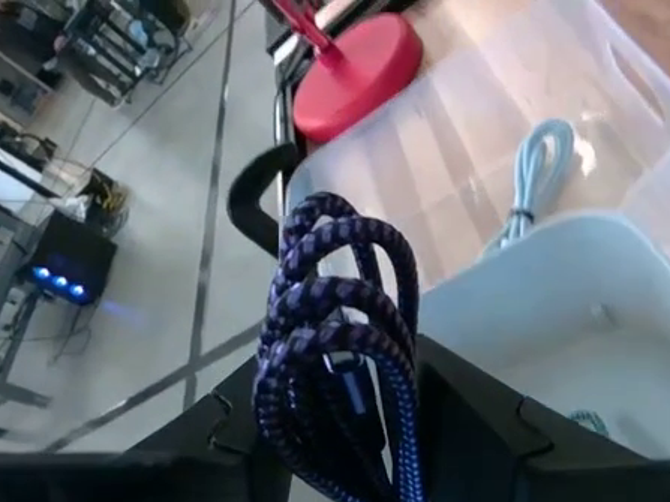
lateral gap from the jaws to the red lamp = right: 4 cm
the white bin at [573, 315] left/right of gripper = right
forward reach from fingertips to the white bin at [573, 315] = 10 cm
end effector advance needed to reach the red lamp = 42 cm
